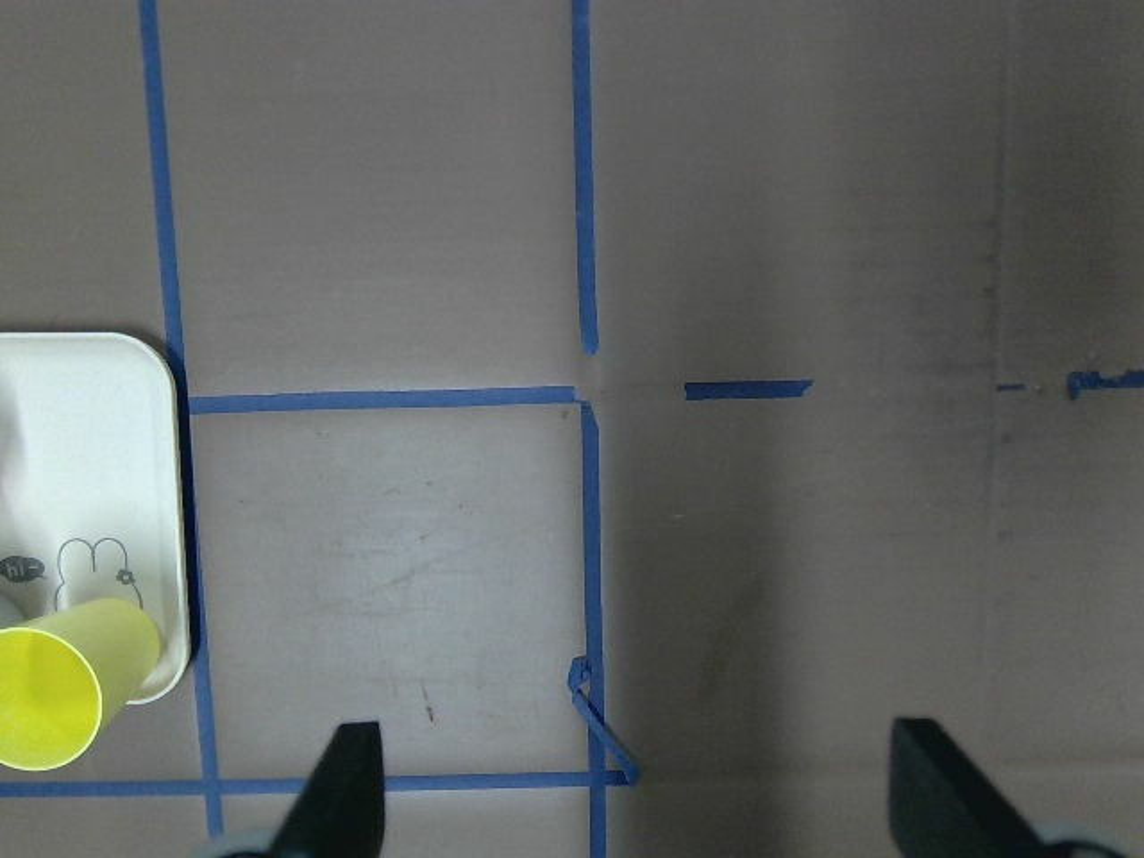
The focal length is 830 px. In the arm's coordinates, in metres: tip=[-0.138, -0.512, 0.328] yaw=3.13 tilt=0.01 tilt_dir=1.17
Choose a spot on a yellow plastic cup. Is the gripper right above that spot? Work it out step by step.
Yellow plastic cup: pixel (77, 696)
Going straight down, the gripper lands at: (600, 463)
Gap right in the picture ≈ -0.302 m
Gap up in the picture ≈ -0.126 m
Picture right, in the arm's axes = (cos(yaw), sin(yaw)) = (cos(3.13), sin(3.13)) = (-1.000, 0.012)
Picture up, in the arm's axes = (-sin(yaw), cos(yaw)) = (-0.012, -1.000)
Move = gap right × picture right + gap up × picture up = -0.302 × (-1.000, 0.012) + (-0.126) × (-0.012, -1.000) = (0.304, 0.122) m
New position = tip + move = (-0.138, -0.512) + (0.304, 0.122) = (0.166, -0.390) m
Distance to move = √(0.304² + 0.122²) = 0.328 m
Lined up (within 0.02 m)? 0.328 ≥ 0.02, so no
